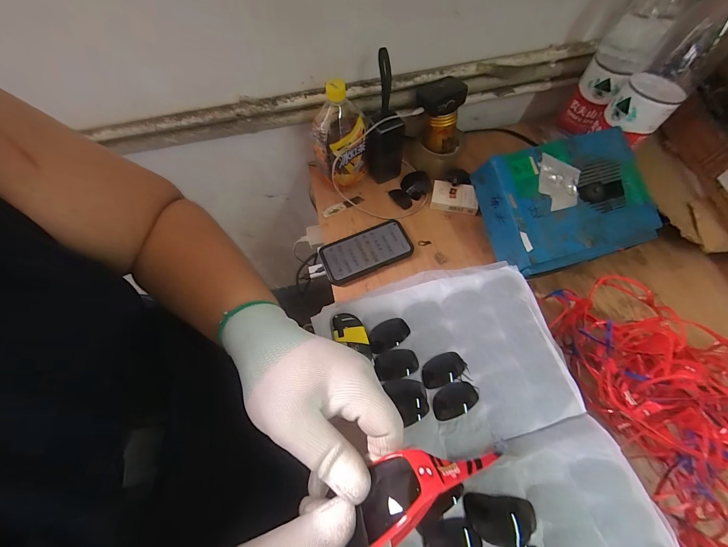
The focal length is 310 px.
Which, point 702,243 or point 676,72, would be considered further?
point 702,243

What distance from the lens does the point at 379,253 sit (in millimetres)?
563

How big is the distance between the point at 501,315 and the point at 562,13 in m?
0.606

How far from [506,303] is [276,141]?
1.670 feet

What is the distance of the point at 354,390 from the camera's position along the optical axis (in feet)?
0.625

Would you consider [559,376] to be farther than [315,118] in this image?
No

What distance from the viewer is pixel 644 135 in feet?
1.695

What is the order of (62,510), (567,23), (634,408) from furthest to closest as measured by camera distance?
(567,23), (634,408), (62,510)

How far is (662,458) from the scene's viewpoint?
405 millimetres

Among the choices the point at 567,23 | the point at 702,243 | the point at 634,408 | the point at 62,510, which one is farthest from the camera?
the point at 567,23

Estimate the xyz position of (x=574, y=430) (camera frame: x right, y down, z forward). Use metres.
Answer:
(0.232, 0.173, 0.338)

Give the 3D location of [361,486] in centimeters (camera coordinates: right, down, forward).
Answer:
(-0.1, 11.9, 17.1)

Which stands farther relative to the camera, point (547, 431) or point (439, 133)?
point (439, 133)

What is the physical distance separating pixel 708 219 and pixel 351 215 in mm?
624

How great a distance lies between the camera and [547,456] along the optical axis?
32.4cm

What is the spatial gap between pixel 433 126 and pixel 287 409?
1.827 feet

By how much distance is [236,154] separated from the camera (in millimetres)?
617

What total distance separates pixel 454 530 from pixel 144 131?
730mm

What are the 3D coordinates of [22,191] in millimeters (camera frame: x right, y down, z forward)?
(-210, -51, 188)

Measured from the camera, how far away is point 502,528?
31.9 cm

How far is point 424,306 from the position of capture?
1.311 feet

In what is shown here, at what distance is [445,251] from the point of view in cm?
57.3

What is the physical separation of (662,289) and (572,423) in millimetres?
383
